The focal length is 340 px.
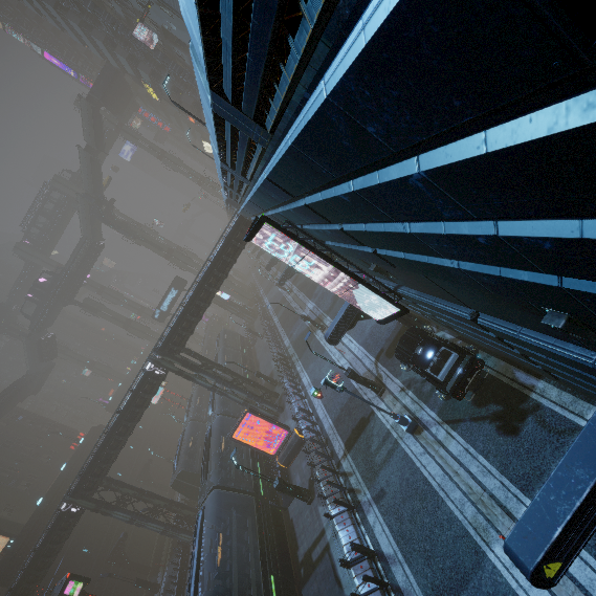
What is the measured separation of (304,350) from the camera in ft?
107

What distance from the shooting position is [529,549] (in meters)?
5.86

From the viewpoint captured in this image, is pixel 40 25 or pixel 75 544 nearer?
pixel 75 544

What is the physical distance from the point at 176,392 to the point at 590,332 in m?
80.8

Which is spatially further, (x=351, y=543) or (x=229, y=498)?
(x=229, y=498)

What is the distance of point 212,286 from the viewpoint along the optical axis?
25613mm

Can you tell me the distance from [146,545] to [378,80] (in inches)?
2117

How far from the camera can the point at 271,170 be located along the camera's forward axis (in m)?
5.70

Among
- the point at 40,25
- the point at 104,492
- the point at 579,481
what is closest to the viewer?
the point at 579,481

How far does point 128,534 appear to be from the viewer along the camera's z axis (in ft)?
135

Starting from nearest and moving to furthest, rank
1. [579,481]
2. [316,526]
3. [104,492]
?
[579,481] → [316,526] → [104,492]

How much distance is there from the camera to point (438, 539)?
488 inches

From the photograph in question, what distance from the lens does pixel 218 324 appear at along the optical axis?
76.7m

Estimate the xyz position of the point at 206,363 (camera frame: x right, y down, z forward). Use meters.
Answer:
(-7.82, 5.63, 28.87)

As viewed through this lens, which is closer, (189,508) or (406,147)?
(406,147)

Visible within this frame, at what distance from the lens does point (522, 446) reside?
11552mm

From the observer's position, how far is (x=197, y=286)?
25155mm

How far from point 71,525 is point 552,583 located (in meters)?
34.3

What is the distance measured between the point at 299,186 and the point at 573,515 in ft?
23.3

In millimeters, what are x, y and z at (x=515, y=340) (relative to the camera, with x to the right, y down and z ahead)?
(4782, 933, 7399)

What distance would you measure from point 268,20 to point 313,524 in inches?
853

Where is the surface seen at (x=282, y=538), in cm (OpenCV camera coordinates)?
(-91, 1393, 1972)

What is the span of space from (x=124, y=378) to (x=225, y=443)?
6073 cm
